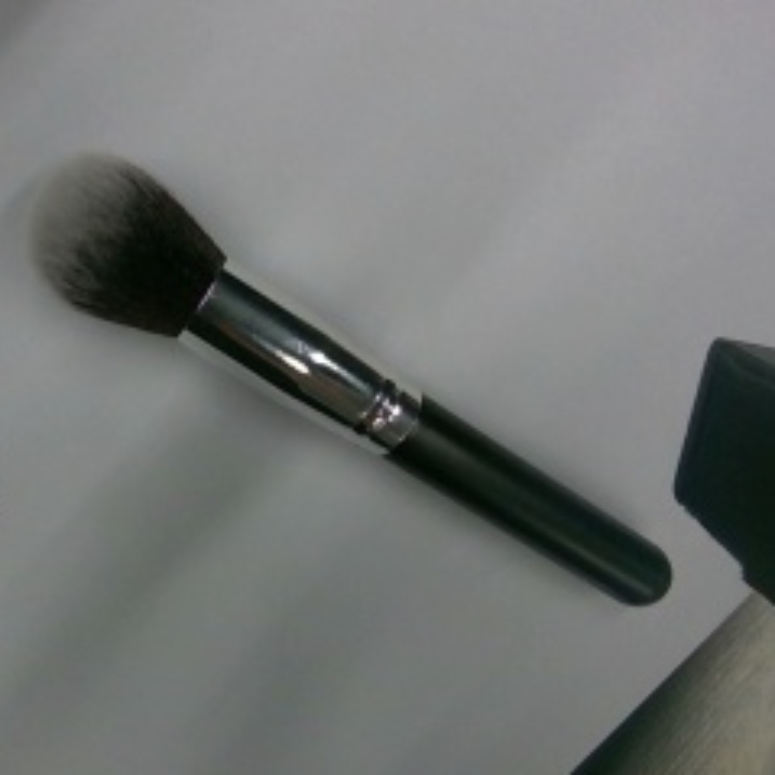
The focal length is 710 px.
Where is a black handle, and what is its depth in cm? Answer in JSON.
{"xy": [449, 455], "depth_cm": 15.2}
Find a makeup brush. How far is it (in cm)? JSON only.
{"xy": [131, 261], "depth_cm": 12.9}
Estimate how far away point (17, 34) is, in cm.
14.1
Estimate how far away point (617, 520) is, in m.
0.17
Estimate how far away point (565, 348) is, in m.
0.17
